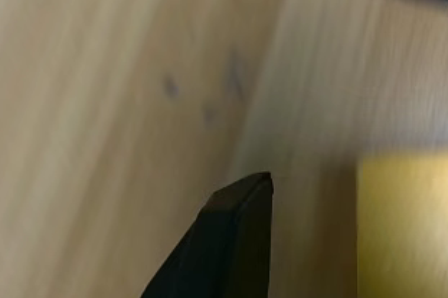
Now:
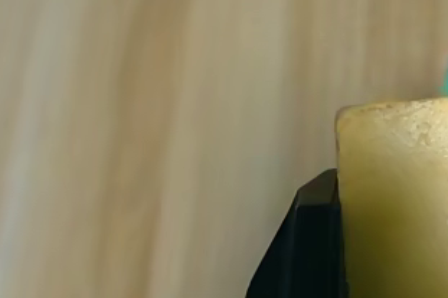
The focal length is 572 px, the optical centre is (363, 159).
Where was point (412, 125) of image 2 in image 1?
moved
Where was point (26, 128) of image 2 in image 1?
out of view
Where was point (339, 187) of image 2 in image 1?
on the gripper
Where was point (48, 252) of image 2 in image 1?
out of view
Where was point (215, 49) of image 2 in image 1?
out of view
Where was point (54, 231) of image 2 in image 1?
out of view
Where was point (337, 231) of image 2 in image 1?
on the gripper
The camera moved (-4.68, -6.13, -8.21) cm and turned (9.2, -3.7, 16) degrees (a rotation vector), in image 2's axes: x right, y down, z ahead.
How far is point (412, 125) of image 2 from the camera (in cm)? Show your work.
Same point in image 1: it moved, so can't triangulate
Estimated depth ~ 11.0 cm
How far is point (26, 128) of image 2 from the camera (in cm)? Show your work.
Same point in image 1: out of view, so can't triangulate
Estimated depth ~ 30.2 cm
